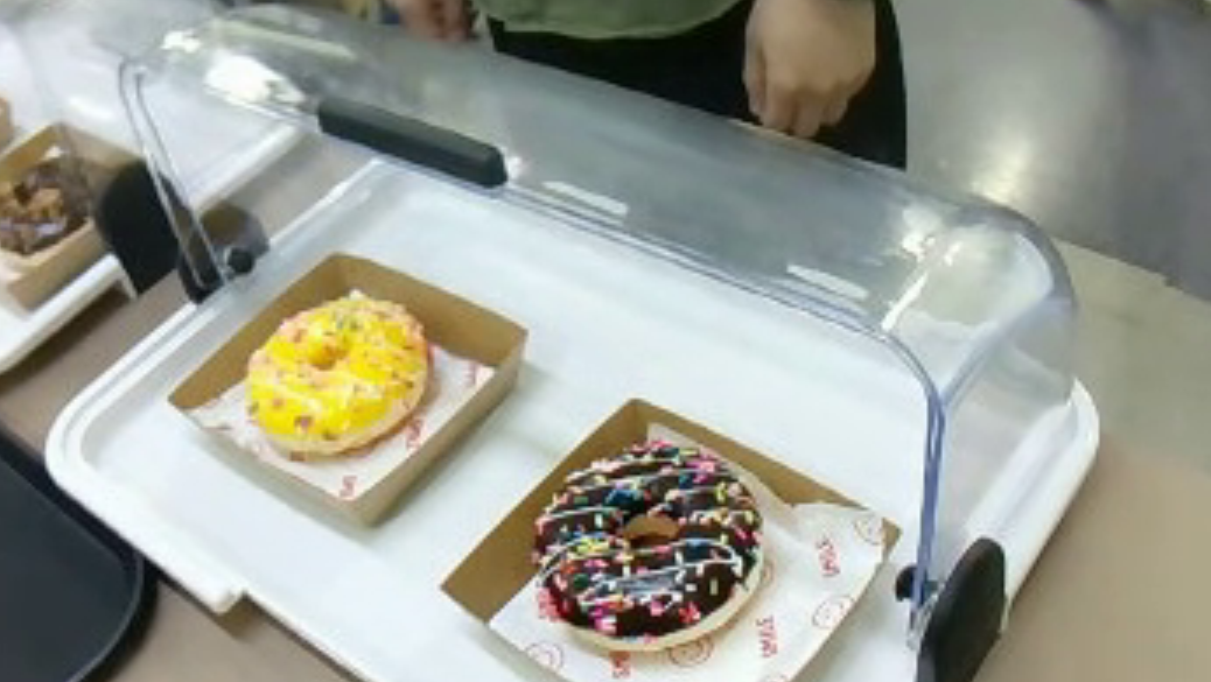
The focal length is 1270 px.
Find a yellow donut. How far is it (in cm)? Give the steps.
Location: (337, 375)
Edges: (250, 410), (423, 345)
Apparent size = sqrt((423 - 250)**2 + (410 - 345)**2) = 185 px
Real size ~ 9.3 cm
Distance from the camera = focal length * real size / apparent size = 1270 * 9.3 / 185 = 63.8 cm
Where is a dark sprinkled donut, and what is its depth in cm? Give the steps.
Location: (645, 543)
Edges: (538, 561), (759, 524)
Apparent size = sqrt((759 - 538)**2 + (561 - 524)**2) = 224 px
Real size ~ 9.0 cm
Distance from the camera = focal length * real size / apparent size = 1270 * 9.0 / 224 = 51.0 cm
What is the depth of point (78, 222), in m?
0.788
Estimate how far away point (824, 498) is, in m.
0.515
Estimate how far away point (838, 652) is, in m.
0.481
